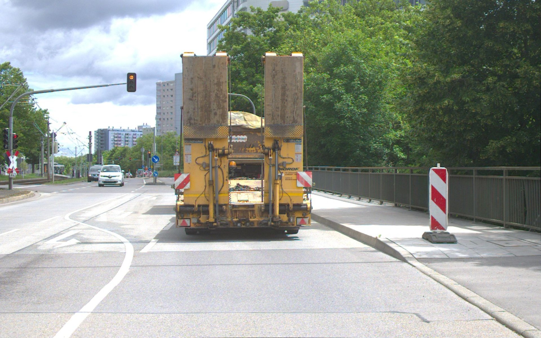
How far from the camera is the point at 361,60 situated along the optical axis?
178ft

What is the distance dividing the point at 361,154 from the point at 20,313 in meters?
45.2

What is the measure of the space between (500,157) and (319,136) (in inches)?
1386

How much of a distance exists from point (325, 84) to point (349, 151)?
13.1ft

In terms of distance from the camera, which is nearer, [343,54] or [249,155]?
[249,155]

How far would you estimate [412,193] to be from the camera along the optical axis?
27948 millimetres

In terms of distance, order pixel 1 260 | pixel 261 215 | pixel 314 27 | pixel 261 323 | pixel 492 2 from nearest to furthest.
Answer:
pixel 261 323 → pixel 1 260 → pixel 261 215 → pixel 492 2 → pixel 314 27

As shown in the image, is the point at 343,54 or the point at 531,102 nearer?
the point at 531,102

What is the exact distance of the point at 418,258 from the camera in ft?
46.6

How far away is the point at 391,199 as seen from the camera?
3099 cm

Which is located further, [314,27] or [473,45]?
[314,27]

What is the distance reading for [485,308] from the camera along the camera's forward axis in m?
9.61

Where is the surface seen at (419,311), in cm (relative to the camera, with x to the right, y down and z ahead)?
(152, 147, 974)

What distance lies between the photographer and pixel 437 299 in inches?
412

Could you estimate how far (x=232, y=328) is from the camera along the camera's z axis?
877cm

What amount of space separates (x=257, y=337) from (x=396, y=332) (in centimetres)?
125

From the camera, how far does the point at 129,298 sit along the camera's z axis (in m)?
10.6

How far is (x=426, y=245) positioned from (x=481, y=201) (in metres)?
5.76

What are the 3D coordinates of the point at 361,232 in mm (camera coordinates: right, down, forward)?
(1822, 1305, 18961)

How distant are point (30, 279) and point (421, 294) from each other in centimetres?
502

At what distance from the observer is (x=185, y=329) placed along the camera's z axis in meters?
8.73

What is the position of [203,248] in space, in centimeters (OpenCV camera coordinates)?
(-113, 144, 1679)

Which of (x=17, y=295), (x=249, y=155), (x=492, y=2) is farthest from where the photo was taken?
(x=249, y=155)
